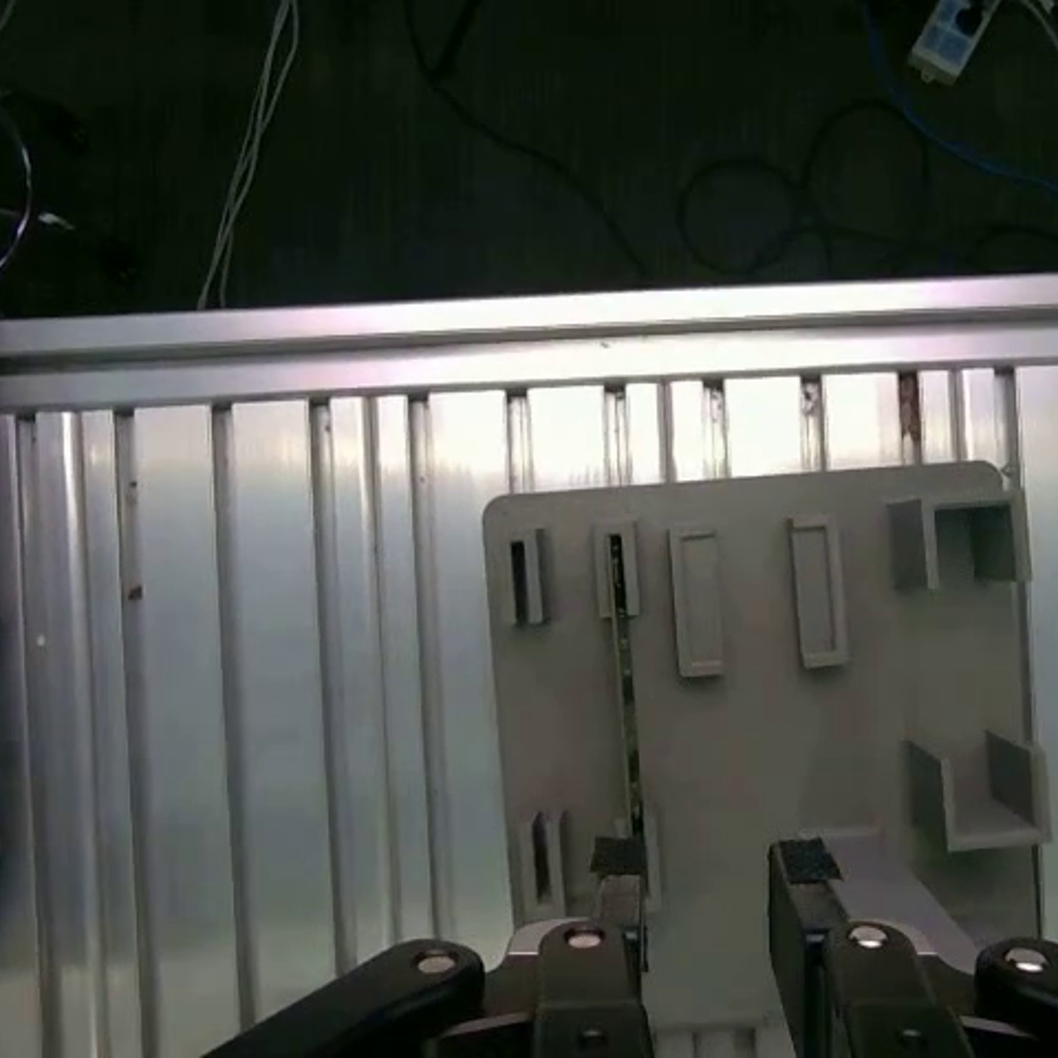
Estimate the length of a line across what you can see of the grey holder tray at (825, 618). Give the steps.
Actual size ≈ 20.8 cm
Edges: (504, 770), (1027, 730)
Size in the image = √((1027 - 504)² + (770 - 730)²) = 525 px
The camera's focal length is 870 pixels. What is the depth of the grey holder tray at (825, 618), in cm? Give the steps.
Distance from the camera = focal length · actual size / size in the image = 870 · 20.8 / 525 = 34.5 cm
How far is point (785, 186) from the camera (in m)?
1.194
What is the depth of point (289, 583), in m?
0.350
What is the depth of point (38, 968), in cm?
34.4
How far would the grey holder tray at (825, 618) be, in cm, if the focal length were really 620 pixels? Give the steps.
Distance from the camera = focal length · actual size / size in the image = 620 · 20.8 / 525 = 24.6 cm
